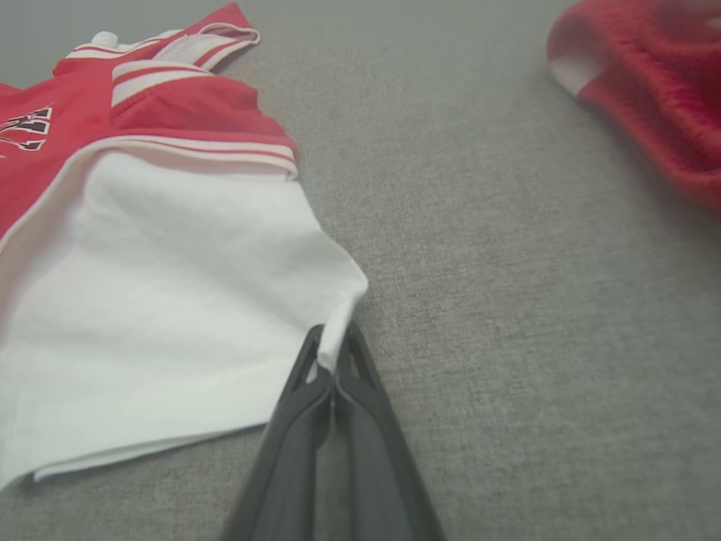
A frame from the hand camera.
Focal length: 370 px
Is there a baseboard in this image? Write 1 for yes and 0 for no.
0
